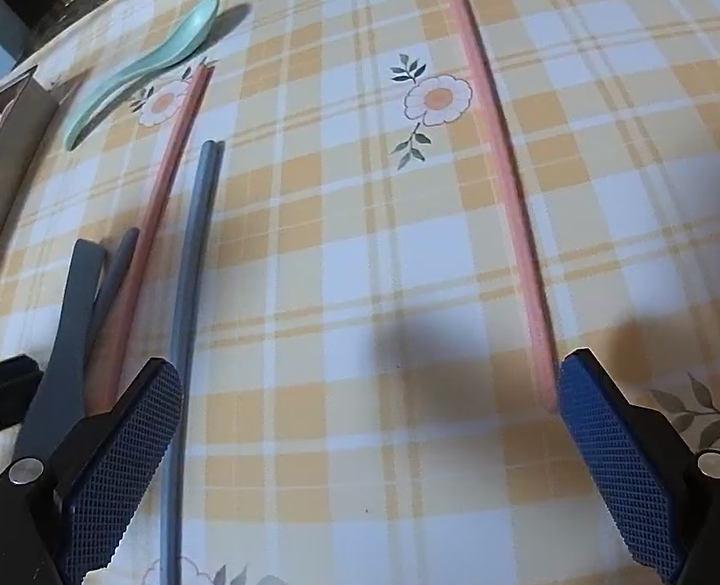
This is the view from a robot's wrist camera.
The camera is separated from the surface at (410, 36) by 23 cm.
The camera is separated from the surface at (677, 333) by 14 cm.
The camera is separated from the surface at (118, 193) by 26 cm.
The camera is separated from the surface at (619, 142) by 17 cm.
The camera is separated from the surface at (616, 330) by 14 cm.
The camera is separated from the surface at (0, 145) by 29 cm.
